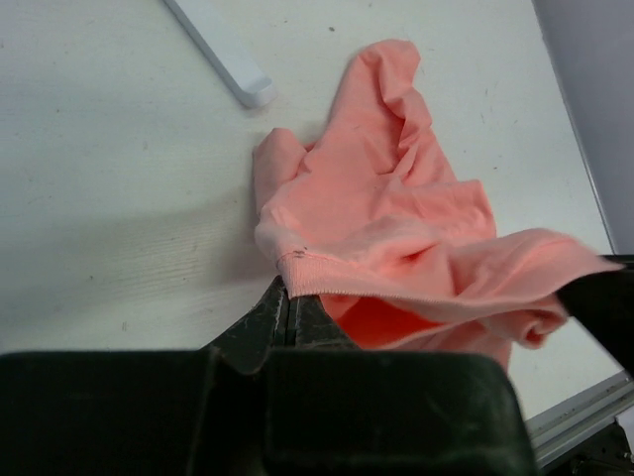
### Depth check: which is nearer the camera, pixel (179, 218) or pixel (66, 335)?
Pixel (66, 335).

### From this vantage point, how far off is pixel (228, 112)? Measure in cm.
37.2 centimeters.

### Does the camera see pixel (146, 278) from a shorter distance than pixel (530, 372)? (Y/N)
Y.

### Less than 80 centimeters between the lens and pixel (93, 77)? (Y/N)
Y.

